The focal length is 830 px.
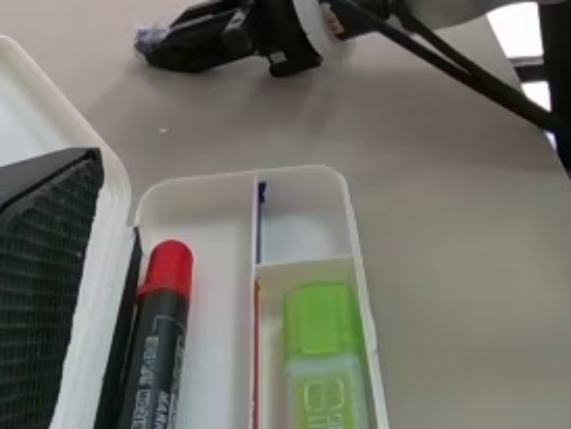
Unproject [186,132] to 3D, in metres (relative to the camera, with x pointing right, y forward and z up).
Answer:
(-0.050, 0.414, 0.042)

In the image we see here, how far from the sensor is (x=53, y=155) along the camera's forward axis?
3.90 inches

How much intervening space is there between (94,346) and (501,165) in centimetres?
18.9

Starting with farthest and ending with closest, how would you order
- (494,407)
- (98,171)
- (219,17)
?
(219,17) > (494,407) > (98,171)

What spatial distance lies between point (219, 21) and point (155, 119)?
0.208 feet

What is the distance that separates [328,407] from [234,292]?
0.236ft

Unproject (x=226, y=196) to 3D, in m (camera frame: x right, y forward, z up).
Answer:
(-0.026, 0.360, 0.008)

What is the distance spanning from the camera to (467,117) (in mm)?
391

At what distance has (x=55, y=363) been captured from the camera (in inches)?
3.53

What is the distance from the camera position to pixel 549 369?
27.0 cm

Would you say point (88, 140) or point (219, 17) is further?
point (219, 17)

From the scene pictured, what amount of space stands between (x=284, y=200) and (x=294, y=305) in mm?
75

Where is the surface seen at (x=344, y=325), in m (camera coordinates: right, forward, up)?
(0.020, 0.281, -0.037)

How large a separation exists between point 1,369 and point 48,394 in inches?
0.55

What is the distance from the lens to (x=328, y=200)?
35.0cm

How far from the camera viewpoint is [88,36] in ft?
1.728

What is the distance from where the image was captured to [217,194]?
36.0cm

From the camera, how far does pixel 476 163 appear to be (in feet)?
1.186

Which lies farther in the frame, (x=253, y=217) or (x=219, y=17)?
(x=219, y=17)

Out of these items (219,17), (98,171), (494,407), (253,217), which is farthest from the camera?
(219,17)

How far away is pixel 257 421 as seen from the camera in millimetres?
262

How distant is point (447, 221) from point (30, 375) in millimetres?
270
